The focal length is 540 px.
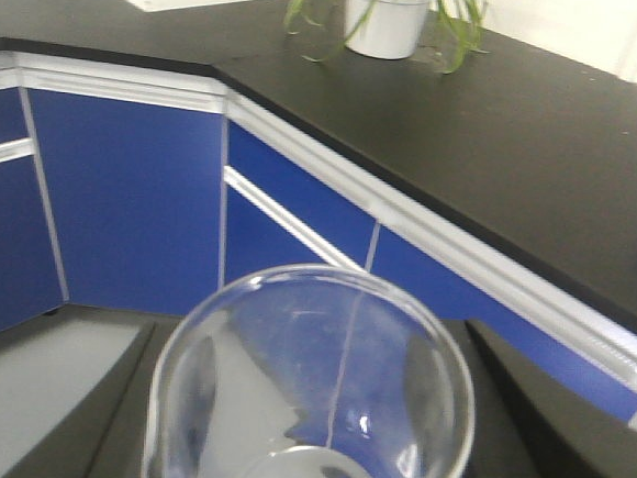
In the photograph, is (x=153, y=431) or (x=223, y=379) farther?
(x=223, y=379)

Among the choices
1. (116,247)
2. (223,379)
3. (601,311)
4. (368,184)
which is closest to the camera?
(223,379)

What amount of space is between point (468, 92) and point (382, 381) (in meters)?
0.98

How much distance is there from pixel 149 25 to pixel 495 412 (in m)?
1.15

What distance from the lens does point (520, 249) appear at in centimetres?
63.8

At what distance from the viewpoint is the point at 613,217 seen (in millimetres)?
724

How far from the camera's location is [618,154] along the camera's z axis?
0.88 metres

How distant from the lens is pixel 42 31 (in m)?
0.99

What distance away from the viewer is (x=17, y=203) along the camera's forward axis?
1123 millimetres

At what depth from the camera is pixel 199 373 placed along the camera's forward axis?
0.333ft

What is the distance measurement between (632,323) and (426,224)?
25.5 centimetres

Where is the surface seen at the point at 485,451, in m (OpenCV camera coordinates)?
(0.025, 0.031, 0.084)

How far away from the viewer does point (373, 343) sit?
113 millimetres

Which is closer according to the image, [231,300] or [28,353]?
[231,300]

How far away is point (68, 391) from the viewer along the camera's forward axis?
1.25 m

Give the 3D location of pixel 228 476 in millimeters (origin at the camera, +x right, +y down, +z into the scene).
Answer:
(-16, 43, 100)

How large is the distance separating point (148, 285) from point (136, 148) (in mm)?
365

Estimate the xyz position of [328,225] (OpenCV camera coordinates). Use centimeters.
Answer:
(1.7, -2.2, 90.3)

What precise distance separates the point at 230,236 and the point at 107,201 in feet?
0.88

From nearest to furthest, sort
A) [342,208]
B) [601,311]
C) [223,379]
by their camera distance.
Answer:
[223,379] → [601,311] → [342,208]

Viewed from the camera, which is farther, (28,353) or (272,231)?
(28,353)

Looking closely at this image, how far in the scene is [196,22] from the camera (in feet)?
3.69

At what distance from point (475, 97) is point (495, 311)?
0.46 meters
